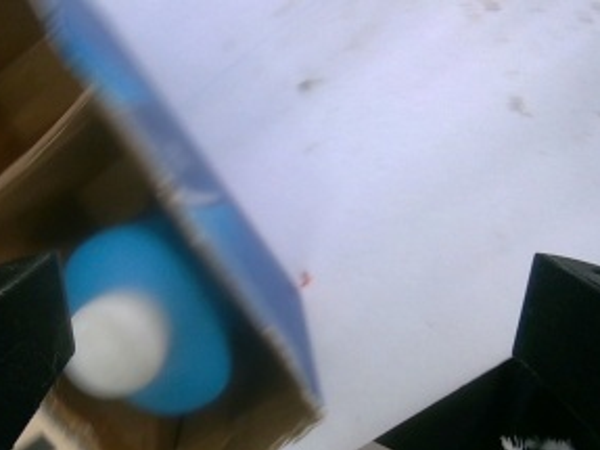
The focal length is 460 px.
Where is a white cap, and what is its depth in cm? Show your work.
Position in the image: (118, 325)
Edges: (118, 291), (118, 396)
Apparent span = 396 − 291 = 105 px
True span ≈ 3.4 cm
Distance from the camera = focal length × true span ÷ apparent span = 460 × 3.4 ÷ 105 = 14.9 cm
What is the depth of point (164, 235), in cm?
18.4
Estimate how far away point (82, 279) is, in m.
0.176
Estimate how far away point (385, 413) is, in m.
0.361
